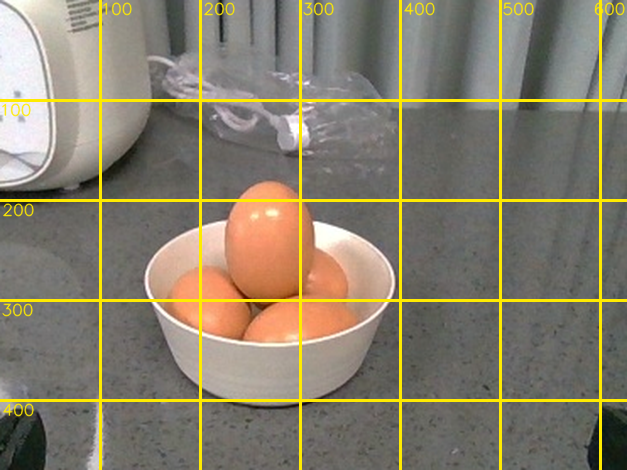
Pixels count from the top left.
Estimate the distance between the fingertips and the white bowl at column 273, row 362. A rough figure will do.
about 0.18 metres
